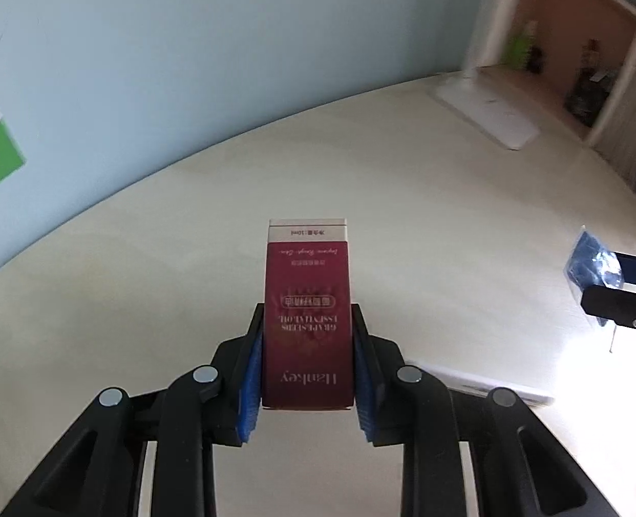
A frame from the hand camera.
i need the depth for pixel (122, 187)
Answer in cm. It's roughly 26.5 cm from the lens.
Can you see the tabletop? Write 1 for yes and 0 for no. 1
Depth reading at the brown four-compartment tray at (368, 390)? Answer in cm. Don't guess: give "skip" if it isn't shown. skip
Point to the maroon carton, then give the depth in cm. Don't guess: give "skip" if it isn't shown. (308, 326), 9.7 cm
